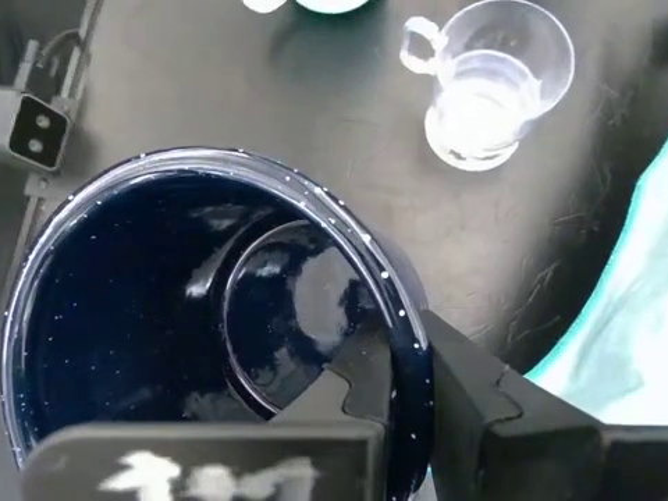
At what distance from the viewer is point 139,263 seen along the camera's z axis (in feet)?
0.428

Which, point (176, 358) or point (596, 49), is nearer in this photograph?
point (176, 358)

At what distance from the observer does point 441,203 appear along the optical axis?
0.313 metres

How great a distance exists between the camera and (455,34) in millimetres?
252

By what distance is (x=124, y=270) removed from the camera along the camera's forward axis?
5.00 inches

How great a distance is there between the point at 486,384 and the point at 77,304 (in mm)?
103

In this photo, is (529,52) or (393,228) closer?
(529,52)

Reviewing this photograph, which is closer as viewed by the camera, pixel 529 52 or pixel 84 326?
pixel 84 326

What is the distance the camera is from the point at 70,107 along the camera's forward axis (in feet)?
1.150

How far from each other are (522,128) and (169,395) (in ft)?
0.780

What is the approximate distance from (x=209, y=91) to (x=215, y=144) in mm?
43

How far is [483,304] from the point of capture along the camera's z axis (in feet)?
0.983

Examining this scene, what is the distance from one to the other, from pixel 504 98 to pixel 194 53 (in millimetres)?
234

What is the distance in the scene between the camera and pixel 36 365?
0.355 feet

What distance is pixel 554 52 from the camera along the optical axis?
24.1 cm

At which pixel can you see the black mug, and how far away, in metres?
(209, 327), 0.160 metres

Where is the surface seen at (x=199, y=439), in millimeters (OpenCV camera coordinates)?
(-10, 15, 35)

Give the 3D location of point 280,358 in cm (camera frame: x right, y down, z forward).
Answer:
(-1.9, 3.9, 16.2)
